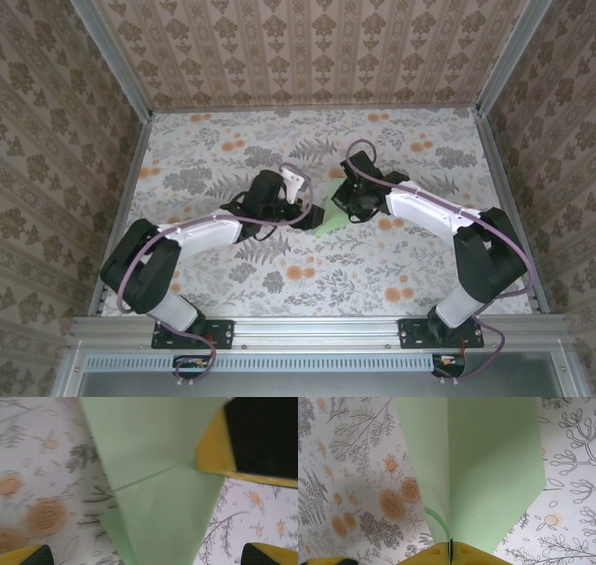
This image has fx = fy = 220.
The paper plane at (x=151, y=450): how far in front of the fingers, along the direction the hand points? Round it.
approximately 9 centimeters
